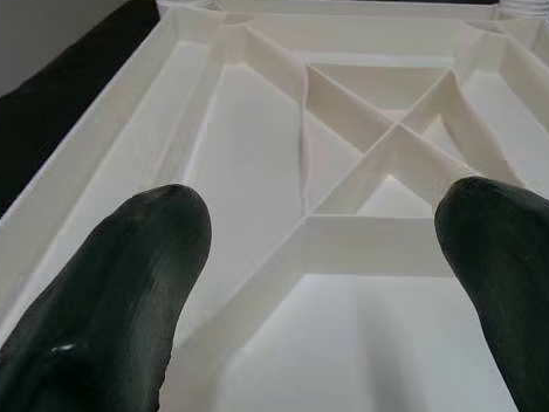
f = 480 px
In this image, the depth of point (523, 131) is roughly 11 inches.
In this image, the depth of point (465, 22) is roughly 15 inches.
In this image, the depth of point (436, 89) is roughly 11 inches.
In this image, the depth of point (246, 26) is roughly 14 inches.
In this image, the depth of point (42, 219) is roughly 8 inches.
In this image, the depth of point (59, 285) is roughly 3 inches.
